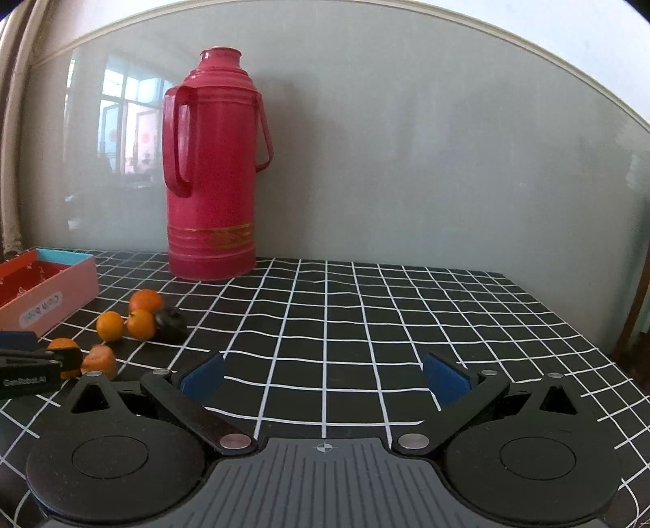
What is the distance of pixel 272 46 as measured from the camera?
0.437m

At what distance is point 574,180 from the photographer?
522 millimetres

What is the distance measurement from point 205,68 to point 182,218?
0.765ft

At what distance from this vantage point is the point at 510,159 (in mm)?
511

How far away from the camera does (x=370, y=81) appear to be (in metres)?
0.465

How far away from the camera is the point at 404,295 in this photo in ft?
1.440

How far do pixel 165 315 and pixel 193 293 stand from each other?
0.115 metres

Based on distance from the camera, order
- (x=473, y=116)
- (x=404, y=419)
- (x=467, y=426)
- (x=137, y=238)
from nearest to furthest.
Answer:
(x=467, y=426) → (x=404, y=419) → (x=473, y=116) → (x=137, y=238)

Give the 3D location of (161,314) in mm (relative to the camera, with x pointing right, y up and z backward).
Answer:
(-165, -34, -271)

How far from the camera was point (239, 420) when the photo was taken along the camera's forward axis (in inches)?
7.78

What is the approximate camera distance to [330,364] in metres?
0.273

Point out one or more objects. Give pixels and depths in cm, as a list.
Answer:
- fruits (140,321): 25.9 cm

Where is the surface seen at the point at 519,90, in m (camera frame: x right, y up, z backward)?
(0.415, 0.409, -0.457)

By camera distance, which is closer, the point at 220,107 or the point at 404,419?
the point at 404,419

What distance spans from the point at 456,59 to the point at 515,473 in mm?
661

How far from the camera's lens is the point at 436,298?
17.14 inches

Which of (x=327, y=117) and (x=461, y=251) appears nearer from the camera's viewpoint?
(x=327, y=117)

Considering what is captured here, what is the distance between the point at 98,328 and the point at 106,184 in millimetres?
450
